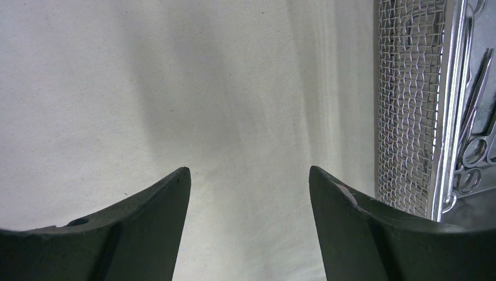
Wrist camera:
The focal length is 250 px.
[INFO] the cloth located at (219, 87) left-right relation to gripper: left
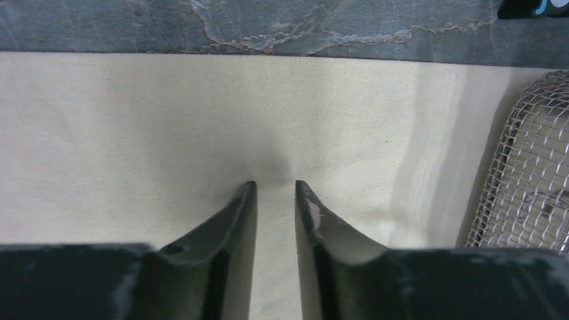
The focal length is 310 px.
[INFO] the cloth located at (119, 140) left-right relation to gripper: left
